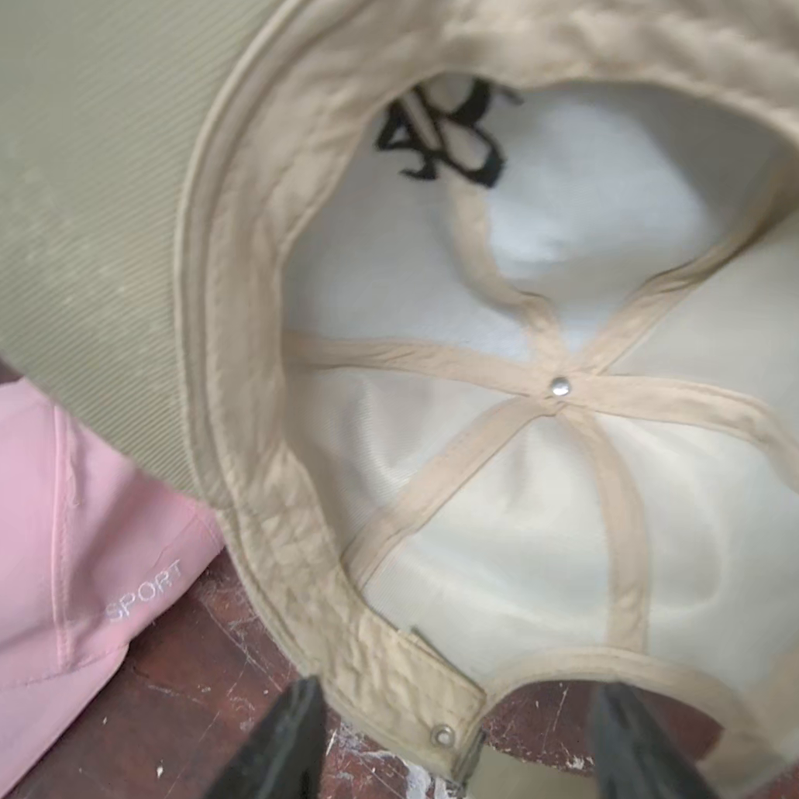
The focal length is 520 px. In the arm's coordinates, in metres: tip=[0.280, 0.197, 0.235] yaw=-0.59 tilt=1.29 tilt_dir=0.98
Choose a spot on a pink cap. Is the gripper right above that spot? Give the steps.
Pink cap: pixel (34, 549)
Where the gripper would land: below the picture
Gap right in the picture ≈ -0.213 m
Gap up in the picture ≈ 0.110 m
Picture right, in the arm's axes = (cos(yaw), sin(yaw)) = (cos(-0.59), sin(-0.59)) = (0.831, -0.556)
Picture up, in the arm's axes = (-sin(yaw), cos(yaw)) = (0.556, 0.831)
Move = gap right · picture right + gap up · picture up = -0.213 · (0.831, -0.556) + 0.110 · (0.556, 0.831) = (-0.116, 0.210) m
Goal = tip + move = (0.280, 0.197) + (-0.116, 0.210) = (0.164, 0.407) m
Distance to move = √((-0.116)² + 0.210²) = 0.240 m
Lined up (within 0.02 m)? 0.240 ≥ 0.02, so no
